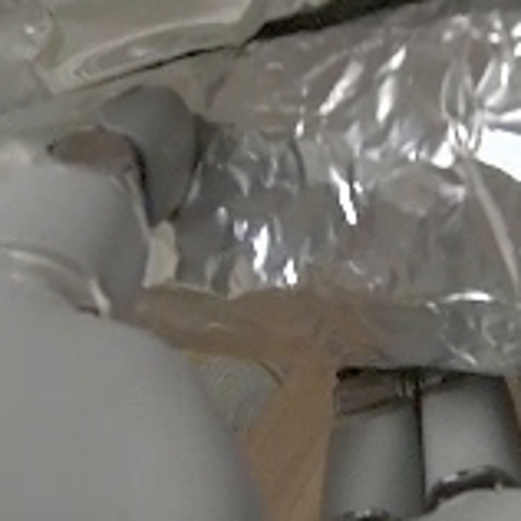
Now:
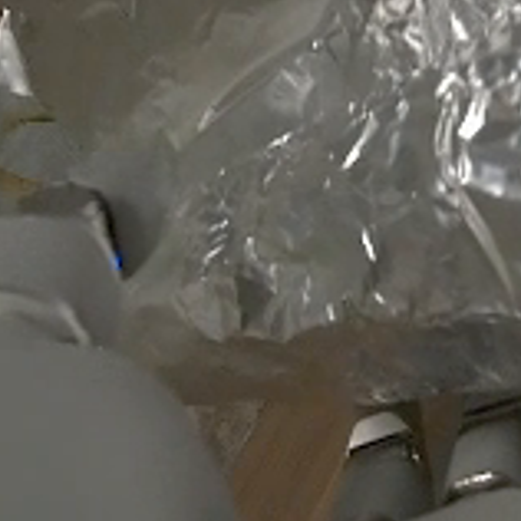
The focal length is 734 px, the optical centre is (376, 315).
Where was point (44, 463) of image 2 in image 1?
moved
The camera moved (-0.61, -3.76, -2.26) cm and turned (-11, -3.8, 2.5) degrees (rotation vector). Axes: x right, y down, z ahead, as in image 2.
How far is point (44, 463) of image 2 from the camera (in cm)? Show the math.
Match in image 1: it moved, so can't triangulate
Depth ≈ 5.4 cm
